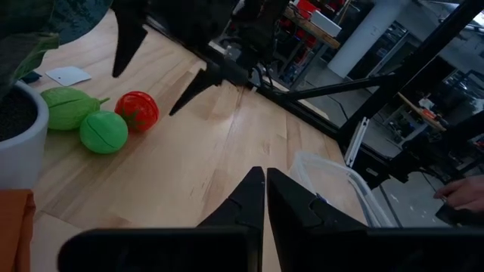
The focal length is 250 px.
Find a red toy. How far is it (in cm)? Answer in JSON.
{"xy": [137, 108], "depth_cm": 31.3}
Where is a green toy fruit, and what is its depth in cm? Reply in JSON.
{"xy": [103, 131], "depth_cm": 26.5}
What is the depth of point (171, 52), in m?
0.60
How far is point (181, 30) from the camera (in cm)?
27.5
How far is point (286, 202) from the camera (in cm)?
7.4
